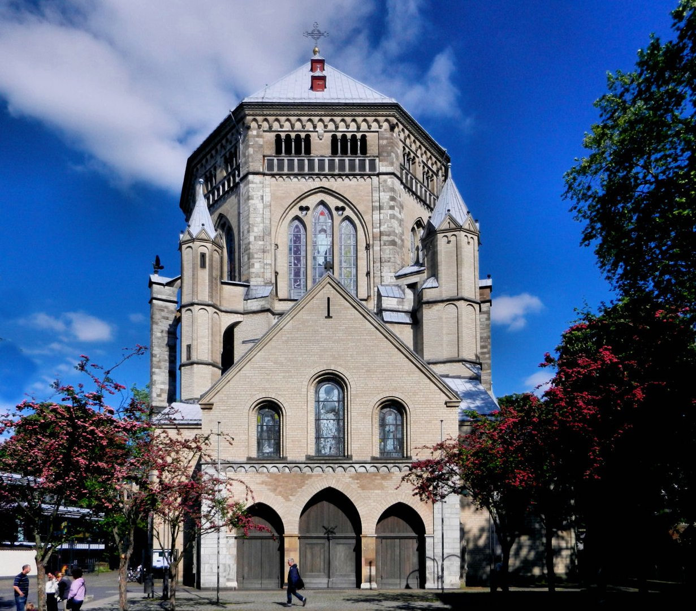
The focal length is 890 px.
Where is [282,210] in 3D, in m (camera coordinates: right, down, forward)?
(-3.87, -5.58, 52.59)

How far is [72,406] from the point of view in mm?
21250

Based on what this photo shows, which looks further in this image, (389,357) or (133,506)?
(389,357)

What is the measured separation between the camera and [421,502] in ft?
112

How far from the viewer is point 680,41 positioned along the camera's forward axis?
25484 mm

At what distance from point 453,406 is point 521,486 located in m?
10.3

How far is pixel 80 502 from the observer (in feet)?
85.0

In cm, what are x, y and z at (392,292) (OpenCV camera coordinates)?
(253, -75, 5056)

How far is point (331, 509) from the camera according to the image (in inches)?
1389

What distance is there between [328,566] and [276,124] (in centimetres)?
2821

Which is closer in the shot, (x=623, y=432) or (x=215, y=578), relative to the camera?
(x=623, y=432)

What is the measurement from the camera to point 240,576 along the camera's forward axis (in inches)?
1367

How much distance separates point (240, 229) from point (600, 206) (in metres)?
27.6

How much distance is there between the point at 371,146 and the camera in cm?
5362

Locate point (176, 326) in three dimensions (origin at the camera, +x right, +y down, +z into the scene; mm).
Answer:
(-10234, 1233, 53312)

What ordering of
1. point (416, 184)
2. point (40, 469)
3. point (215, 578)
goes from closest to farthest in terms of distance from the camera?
point (40, 469)
point (215, 578)
point (416, 184)

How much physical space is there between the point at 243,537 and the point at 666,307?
1805 centimetres

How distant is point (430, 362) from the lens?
153ft

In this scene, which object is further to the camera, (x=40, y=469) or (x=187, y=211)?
(x=187, y=211)

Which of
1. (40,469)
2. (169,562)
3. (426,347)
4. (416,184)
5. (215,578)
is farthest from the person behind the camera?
(416,184)

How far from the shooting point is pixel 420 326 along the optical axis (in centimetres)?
4850

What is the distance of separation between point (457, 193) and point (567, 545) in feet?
65.4

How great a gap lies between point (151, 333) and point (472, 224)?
19719 mm
